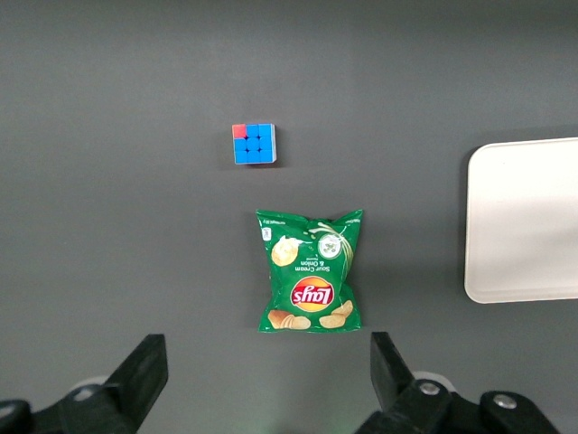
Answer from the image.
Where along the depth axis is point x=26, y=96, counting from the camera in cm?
52.8
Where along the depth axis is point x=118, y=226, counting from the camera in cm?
57.1
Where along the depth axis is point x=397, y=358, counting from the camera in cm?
11.9
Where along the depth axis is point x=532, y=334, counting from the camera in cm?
60.2
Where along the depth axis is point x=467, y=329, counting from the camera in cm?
60.2
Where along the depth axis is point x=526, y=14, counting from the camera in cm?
49.6
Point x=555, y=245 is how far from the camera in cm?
56.4
